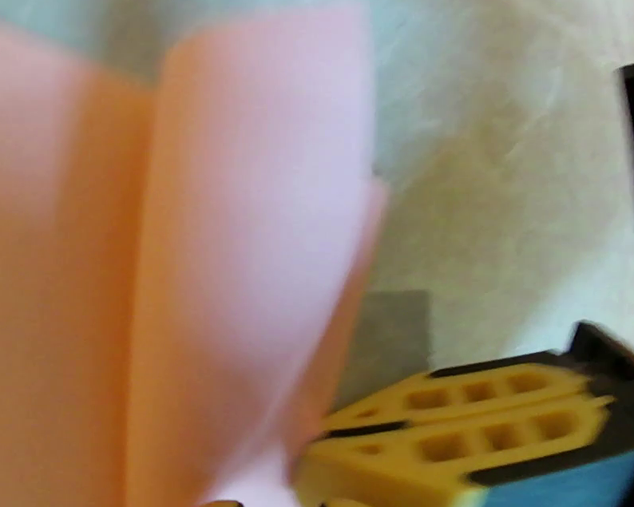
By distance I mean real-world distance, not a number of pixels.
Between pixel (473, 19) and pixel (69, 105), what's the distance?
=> 12.5 centimetres
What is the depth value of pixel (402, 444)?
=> 9.8 centimetres
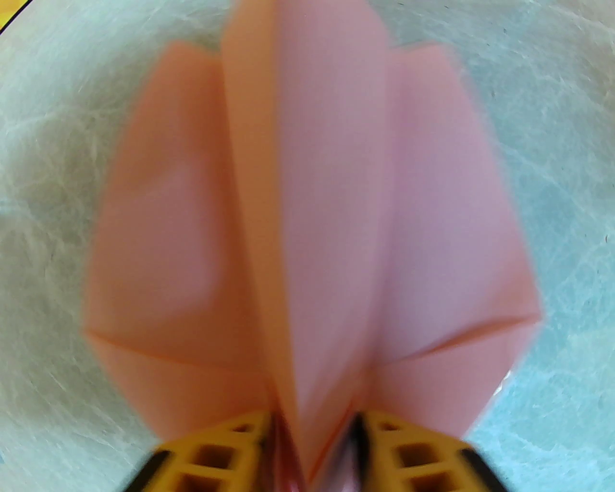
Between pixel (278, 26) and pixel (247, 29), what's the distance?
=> 1.2 centimetres
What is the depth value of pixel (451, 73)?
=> 9.0 centimetres
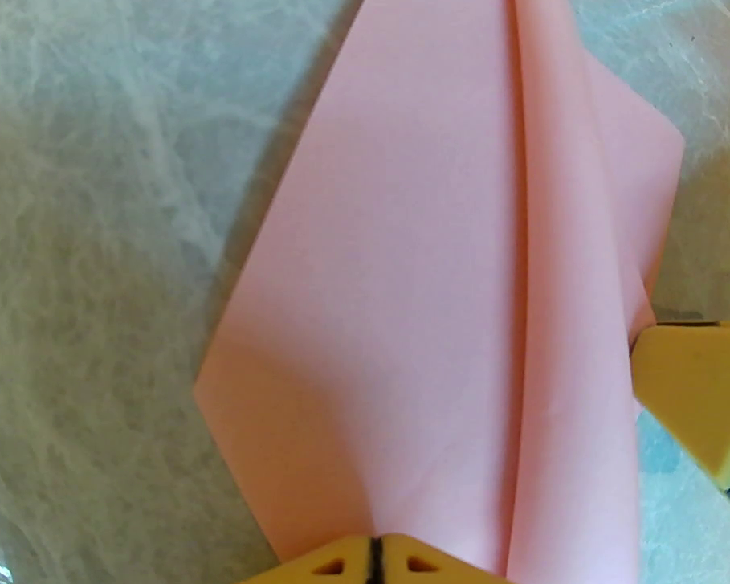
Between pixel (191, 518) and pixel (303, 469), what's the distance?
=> 2.1 centimetres
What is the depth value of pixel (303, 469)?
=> 8.6 centimetres
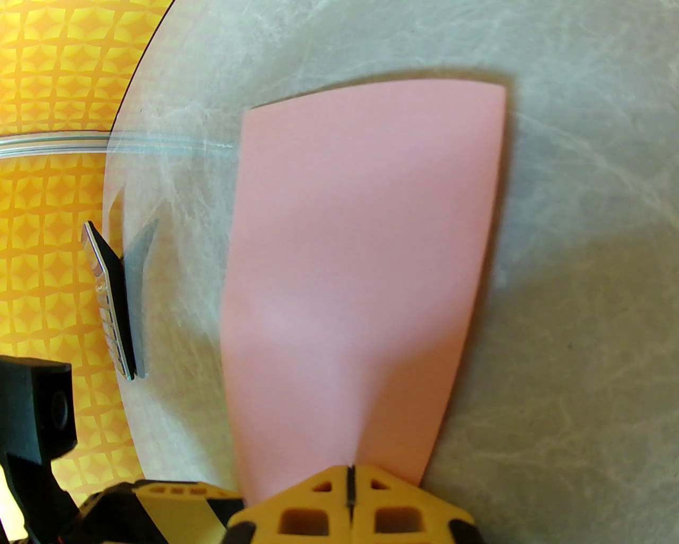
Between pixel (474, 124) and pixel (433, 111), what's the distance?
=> 1.0 centimetres
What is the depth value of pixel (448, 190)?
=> 6.6 centimetres
